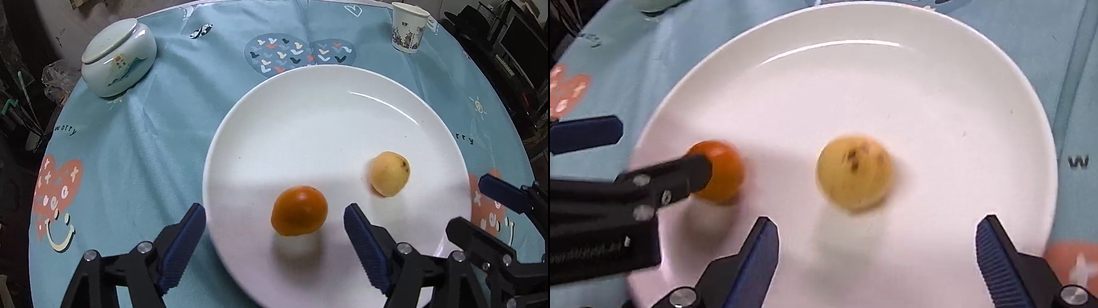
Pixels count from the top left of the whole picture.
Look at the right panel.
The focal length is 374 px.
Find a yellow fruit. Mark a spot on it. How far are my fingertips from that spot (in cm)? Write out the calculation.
Where the fingertips would meet: pixel (883, 230), depth: about 12.9 cm
Yellow fruit: pixel (854, 172), depth: about 18.1 cm
Forward = object depth - fingertip depth = 18.1 - 12.9 = 5.2 cm
Right of the fingertips: about -1.3 cm
Down from the fingertips: about -1.5 cm
Distance = sqrt(forward^2 + right^2 + down^2) = sqrt(5.2^2 + (-1.3)^2 + (-1.5)^2) = 5.6 cm
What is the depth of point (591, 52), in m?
0.367
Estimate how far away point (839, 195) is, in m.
0.184
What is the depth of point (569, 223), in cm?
8.2
